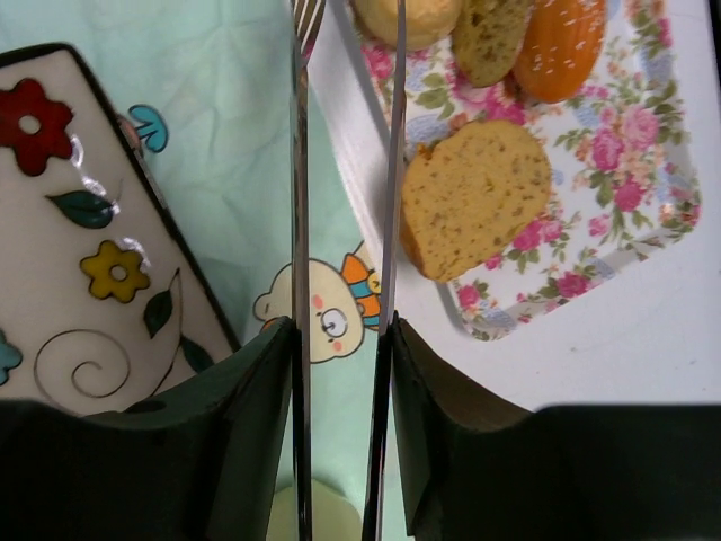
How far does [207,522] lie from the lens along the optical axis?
7.1 centimetres

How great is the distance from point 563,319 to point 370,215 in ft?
0.574

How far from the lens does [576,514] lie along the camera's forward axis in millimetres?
31

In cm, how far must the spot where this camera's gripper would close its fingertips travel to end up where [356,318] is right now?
13.9

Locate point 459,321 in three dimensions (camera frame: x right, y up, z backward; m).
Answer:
(0.069, -0.031, -0.311)

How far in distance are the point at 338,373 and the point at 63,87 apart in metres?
0.217

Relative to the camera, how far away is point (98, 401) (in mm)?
244

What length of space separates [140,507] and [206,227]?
21.7cm

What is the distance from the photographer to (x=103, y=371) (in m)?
0.243

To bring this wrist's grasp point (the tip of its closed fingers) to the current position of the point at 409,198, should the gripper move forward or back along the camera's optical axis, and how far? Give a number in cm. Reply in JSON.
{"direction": "forward", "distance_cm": 9.0}

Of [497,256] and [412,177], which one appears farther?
[497,256]

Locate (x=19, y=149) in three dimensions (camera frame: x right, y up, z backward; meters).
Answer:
(-0.167, 0.062, -0.213)

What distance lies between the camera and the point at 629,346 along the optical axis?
0.359m

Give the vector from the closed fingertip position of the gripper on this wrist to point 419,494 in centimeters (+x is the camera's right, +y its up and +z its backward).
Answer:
(1.7, -2.2, 7.2)

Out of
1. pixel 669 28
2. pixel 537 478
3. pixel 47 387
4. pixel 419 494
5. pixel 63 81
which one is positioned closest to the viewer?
pixel 537 478

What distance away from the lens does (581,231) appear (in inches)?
12.68

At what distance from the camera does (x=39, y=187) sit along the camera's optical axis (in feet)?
0.721

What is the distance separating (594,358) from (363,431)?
0.196m

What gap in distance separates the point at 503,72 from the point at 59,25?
229mm

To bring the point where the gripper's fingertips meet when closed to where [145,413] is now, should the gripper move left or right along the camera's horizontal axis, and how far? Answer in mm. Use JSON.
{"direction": "left", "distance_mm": 27}

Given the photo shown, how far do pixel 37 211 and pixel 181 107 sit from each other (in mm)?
91

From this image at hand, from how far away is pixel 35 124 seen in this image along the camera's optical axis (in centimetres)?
21.2

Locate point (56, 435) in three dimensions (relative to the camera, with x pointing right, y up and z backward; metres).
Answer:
(-0.026, -0.014, -0.038)

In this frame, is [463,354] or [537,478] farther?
[463,354]

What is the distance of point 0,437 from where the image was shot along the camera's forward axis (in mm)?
33

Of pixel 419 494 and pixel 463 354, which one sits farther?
pixel 463 354

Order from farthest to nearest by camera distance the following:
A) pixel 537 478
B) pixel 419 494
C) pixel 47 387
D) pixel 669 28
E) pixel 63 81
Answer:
pixel 669 28 → pixel 47 387 → pixel 63 81 → pixel 419 494 → pixel 537 478
